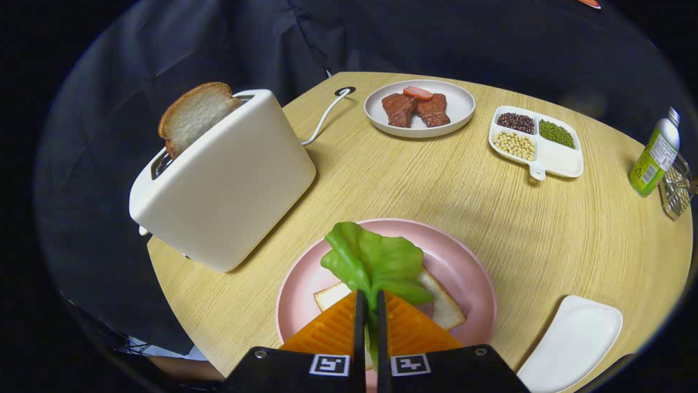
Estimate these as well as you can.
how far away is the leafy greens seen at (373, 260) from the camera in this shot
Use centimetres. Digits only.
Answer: 16.0
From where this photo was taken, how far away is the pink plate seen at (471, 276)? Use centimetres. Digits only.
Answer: 17.2
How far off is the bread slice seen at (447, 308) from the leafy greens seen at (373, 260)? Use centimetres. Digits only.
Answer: 8.2
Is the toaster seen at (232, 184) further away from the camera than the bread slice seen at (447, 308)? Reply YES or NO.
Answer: YES
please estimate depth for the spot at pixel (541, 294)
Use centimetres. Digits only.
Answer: 15.2
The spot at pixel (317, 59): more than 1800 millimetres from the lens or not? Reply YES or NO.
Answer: NO
